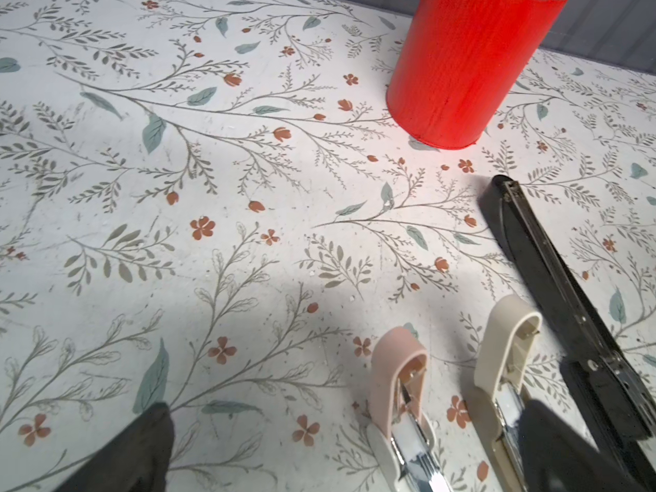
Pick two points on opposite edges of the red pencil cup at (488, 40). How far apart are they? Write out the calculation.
Physical size: about 9.5 cm
Edges: (415, 14), (531, 56)
Size in the image = sqrt((531 - 415)^2 + (56 - 14)^2) = 123 px
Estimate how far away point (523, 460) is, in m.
0.093
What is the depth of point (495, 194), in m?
0.287
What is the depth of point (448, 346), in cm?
23.3
